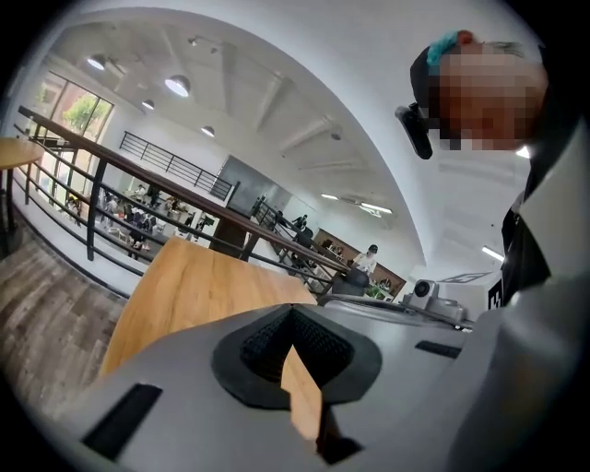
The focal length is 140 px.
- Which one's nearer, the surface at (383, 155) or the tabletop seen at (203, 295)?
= tabletop seen at (203, 295)
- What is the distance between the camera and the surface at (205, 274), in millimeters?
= 566
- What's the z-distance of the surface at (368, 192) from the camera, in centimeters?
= 426.0
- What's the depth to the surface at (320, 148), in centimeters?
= 376.0
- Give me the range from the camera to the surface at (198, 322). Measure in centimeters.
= 35.1
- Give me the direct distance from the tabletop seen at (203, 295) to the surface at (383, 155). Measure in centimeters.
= 167.2
